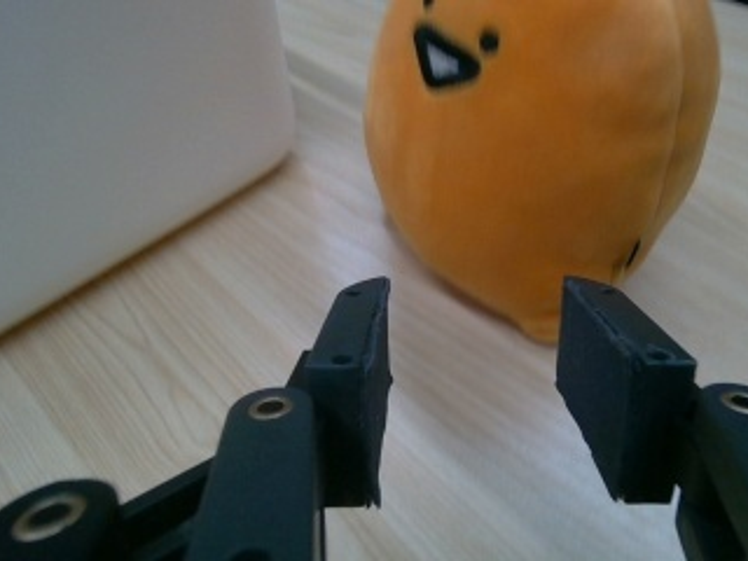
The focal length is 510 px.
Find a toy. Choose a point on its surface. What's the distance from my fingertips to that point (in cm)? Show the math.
Where the fingertips would meet: pixel (471, 309), depth ≈ 11.2 cm
Toy: pixel (541, 111), depth ≈ 14.4 cm
Forward = object depth − fingertip depth = 14.4 − 11.2 = 3.2 cm
Right of the fingertips ≈ 2.2 cm
Down from the fingertips ≈ -5.5 cm
Straight-line distance = √(forward² + right² + down²) = √(3.2² + 2.2² + (-5.5)²) = 6.7 cm
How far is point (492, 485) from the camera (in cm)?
16.9
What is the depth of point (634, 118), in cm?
13.8
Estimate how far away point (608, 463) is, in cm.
7.9
